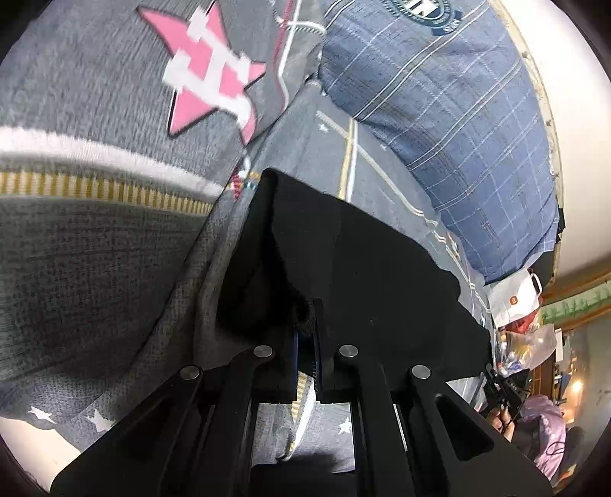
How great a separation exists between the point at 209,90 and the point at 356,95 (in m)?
0.336

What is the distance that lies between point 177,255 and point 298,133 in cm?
15.0

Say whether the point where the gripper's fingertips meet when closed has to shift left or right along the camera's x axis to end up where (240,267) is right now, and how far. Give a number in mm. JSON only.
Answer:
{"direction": "left", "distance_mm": 29}

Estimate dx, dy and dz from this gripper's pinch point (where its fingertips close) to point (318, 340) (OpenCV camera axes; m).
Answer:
(0.006, -0.003, -0.052)

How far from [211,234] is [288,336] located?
6.4 cm

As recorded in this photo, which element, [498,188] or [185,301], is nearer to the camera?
[185,301]

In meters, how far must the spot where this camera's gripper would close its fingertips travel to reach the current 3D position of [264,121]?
0.119

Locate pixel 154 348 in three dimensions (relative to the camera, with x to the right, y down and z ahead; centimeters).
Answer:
(-6.1, 4.0, 7.6)

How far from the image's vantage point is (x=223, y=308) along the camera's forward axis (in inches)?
3.85

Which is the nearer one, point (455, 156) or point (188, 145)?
point (188, 145)

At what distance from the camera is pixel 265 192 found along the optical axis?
0.455 ft

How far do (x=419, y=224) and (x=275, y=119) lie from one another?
0.844 feet

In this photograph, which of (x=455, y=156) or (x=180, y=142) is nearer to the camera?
(x=180, y=142)

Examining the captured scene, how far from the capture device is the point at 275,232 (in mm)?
123

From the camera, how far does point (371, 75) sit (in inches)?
11.46

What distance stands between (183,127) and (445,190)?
0.540m

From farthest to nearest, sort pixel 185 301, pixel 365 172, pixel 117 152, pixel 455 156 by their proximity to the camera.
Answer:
pixel 455 156 → pixel 365 172 → pixel 185 301 → pixel 117 152

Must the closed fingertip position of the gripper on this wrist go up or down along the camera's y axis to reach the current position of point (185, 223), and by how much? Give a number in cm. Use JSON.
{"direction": "up", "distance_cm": 4.6}

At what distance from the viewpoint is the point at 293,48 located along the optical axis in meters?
0.157

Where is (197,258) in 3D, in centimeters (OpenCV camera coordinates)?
(-4.9, 0.4, 10.2)

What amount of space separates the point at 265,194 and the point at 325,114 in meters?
0.222

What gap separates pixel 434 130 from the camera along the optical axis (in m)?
0.350

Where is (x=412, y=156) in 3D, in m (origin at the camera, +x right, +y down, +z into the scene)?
(0.218, -0.188, 0.405)

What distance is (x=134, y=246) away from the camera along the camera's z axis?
0.060 meters

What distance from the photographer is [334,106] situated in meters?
0.325

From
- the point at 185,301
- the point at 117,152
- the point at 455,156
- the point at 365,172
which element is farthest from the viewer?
the point at 455,156

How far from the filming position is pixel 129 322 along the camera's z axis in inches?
2.43
